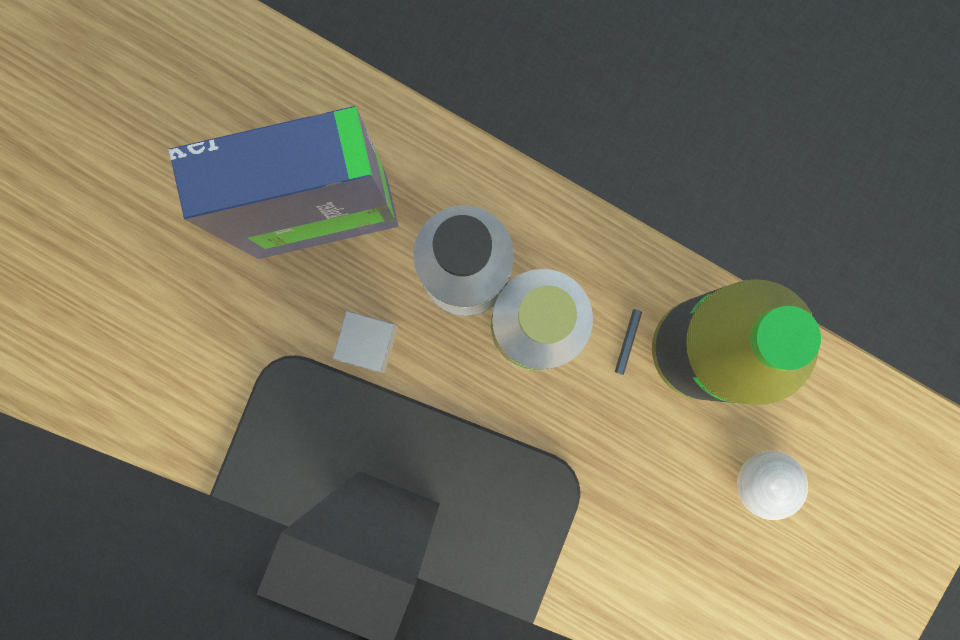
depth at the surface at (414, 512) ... 597 mm
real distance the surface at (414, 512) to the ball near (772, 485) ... 219 mm
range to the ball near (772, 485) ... 648 mm
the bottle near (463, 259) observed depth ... 540 mm
